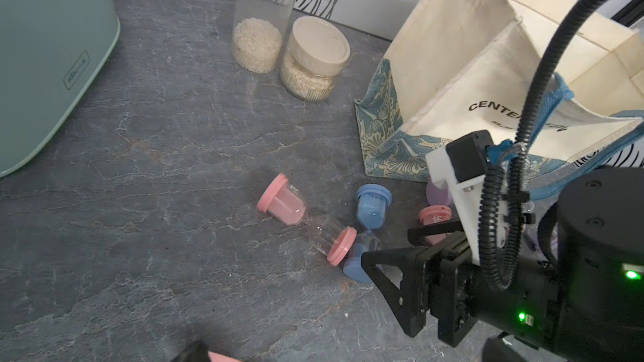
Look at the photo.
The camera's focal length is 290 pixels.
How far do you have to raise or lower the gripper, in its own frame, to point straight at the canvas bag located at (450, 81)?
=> 4.3 cm up.
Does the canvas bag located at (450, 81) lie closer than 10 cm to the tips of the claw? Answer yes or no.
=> No.
